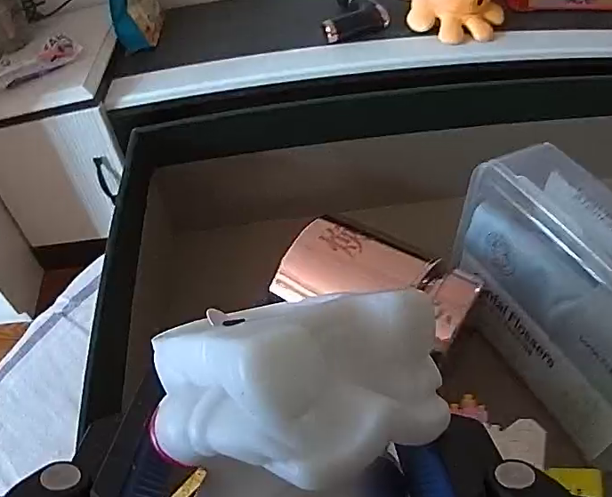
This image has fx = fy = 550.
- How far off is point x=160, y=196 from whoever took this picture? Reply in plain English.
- I'd say 7.6 inches.
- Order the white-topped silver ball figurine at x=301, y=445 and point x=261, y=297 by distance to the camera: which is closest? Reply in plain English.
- The nearer one is the white-topped silver ball figurine at x=301, y=445.
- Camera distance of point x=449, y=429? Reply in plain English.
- Around 3.4 inches.
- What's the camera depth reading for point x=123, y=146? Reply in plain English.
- 37.4 inches, roughly.
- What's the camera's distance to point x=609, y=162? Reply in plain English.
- I'd say 8.3 inches.
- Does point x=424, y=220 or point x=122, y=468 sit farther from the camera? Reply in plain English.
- Farther: point x=424, y=220
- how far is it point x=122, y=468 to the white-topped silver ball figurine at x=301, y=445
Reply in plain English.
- Roughly 1.1 inches in a straight line.
